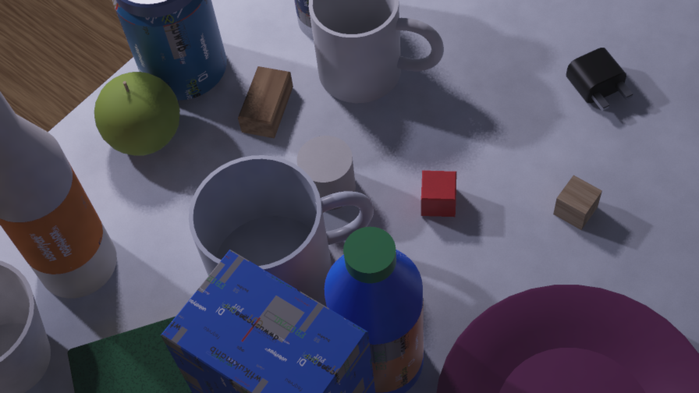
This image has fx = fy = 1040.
Please report the distance between the lens and the cube near (438,193). Use metres.
0.768 m.
Compute the depth of the block near (265,102) in camera coordinates. Use metres.
0.825 m.
What is the direct line distance between the cube near (438,193) and the charger near (597,77) in metres?
0.165 m.
